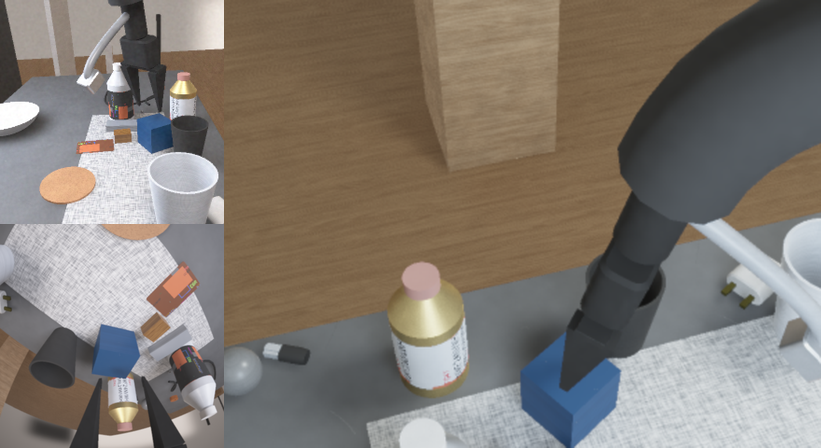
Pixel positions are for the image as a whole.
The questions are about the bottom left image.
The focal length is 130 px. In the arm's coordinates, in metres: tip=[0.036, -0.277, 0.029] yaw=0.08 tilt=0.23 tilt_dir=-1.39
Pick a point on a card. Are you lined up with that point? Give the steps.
Card: pixel (174, 289)
Going straight down, the gripper lands at: (120, 362)
Error right in the image ≈ 0.091 m
Error up in the image ≈ 0.087 m
Image right, in the arm's axes = (cos(yaw), sin(yaw)) = (cos(0.08), sin(0.08)) = (0.997, 0.080)
Image up, in the arm's axes = (-sin(yaw), cos(yaw)) = (-0.080, 0.997)
Move = error right × image right + error up × image up = 0.091 × (0.997, 0.080) + 0.087 × (-0.080, 0.997) = (0.084, 0.094) m
New position = tip + move = (0.036, -0.277) + (0.084, 0.094) = (0.120, -0.183) m
Length of the move = √(0.084² + 0.094²) = 0.126 m
Lined up (within 0.02 m)? 0.126 ≥ 0.02, so no
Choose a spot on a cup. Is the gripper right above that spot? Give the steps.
Cup: pixel (58, 355)
Going straight down, the gripper lands at: (120, 362)
Error right in the image ≈ -0.081 m
Error up in the image ≈ 0.031 m
Image right, in the arm's axes = (cos(yaw), sin(yaw)) = (cos(0.08), sin(0.08)) = (0.997, 0.080)
Image up, in the arm's axes = (-sin(yaw), cos(yaw)) = (-0.080, 0.997)
Move = error right × image right + error up × image up = -0.081 × (0.997, 0.080) + 0.031 × (-0.080, 0.997) = (-0.083, 0.024) m
New position = tip + move = (0.036, -0.277) + (-0.083, 0.024) = (-0.047, -0.253) m
Length of the move = √((-0.083)² + 0.024²) = 0.086 m
Lined up (within 0.02 m)? 0.086 ≥ 0.02, so no
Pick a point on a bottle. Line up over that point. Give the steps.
Bottle: pixel (122, 401)
Going straight down, the gripper lands at: (120, 362)
Error right in the image ≈ 0.004 m
Error up in the image ≈ -0.106 m
Image right, in the arm's axes = (cos(yaw), sin(yaw)) = (cos(0.08), sin(0.08)) = (0.997, 0.080)
Image up, in the arm's axes = (-sin(yaw), cos(yaw)) = (-0.080, 0.997)
Move = error right × image right + error up × image up = 0.004 × (0.997, 0.080) + (-0.106) × (-0.080, 0.997) = (0.012, -0.105) m
New position = tip + move = (0.036, -0.277) + (0.012, -0.105) = (0.048, -0.382) m
Length of the move = √(0.012² + (-0.105)²) = 0.106 m
Lined up before moving (within 0.02 m)? 0.106 ≥ 0.02, so no
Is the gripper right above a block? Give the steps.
Block: pixel (155, 327)
Going straight down, the gripper lands at: (120, 362)
Error right in the image ≈ 0.059 m
Error up in the image ≈ 0.031 m
Image right, in the arm's axes = (cos(yaw), sin(yaw)) = (cos(0.08), sin(0.08)) = (0.997, 0.080)
Image up, in the arm's axes = (-sin(yaw), cos(yaw)) = (-0.080, 0.997)
Move = error right × image right + error up × image up = 0.059 × (0.997, 0.080) + 0.031 × (-0.080, 0.997) = (0.056, 0.036) m
New position = tip + move = (0.036, -0.277) + (0.056, 0.036) = (0.092, -0.241) m
Length of the move = √(0.056² + 0.036²) = 0.067 m
Lined up (within 0.02 m)? 0.067 ≥ 0.02, so no
